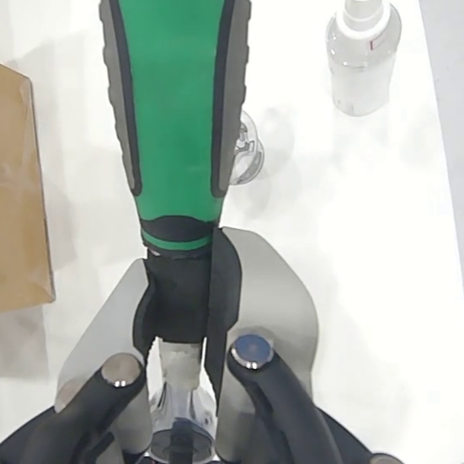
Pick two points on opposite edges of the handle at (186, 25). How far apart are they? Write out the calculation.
True span ≈ 2.8 cm
Opposite edges: (104, 29), (247, 23)
Apparent span = √((247 − 104)² + (29 − 23)²) = 143 px
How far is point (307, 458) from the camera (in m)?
0.066
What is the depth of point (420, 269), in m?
0.297
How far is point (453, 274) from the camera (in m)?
0.289
